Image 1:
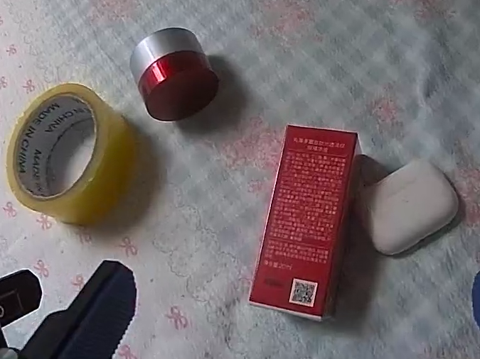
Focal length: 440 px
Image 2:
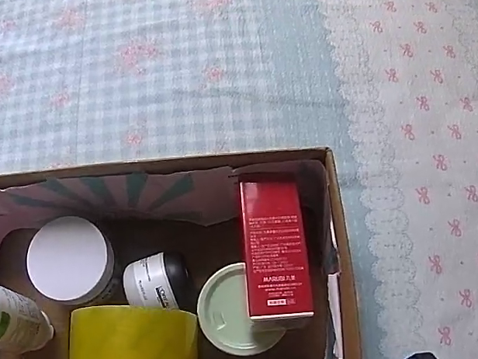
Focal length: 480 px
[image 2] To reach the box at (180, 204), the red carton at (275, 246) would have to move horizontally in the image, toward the left.
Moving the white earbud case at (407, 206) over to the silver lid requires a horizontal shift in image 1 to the left.
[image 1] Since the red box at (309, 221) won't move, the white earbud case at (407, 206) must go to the left in the image to meet it.
